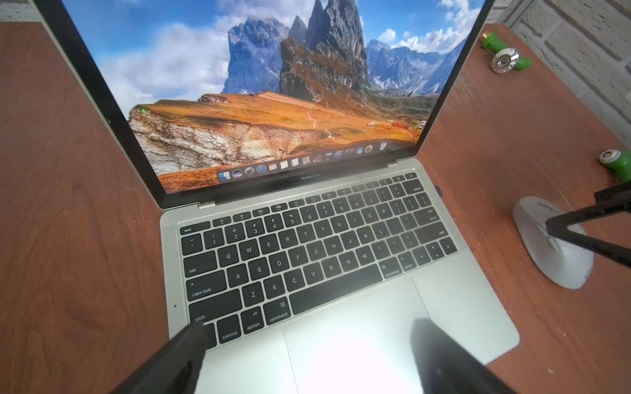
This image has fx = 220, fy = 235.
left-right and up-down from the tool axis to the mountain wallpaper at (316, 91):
0.5 cm to the right and 8.3 cm up.
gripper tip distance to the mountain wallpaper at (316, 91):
16.2 cm.
